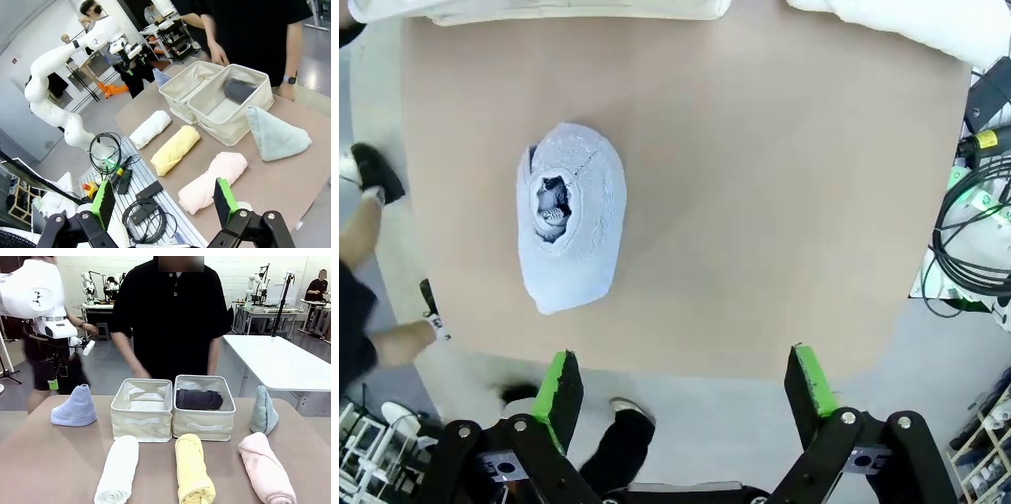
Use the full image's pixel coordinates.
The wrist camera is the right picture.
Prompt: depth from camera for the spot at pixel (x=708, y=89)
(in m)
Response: 0.308 m

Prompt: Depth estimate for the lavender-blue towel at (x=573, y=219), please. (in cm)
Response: 16.7 cm

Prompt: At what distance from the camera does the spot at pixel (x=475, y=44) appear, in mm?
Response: 280 mm

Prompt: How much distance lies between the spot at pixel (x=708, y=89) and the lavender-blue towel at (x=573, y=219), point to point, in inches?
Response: 8.1 in

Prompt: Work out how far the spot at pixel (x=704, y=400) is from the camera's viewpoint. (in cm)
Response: 177.8 cm

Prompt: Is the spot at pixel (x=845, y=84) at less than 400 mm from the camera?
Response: Yes

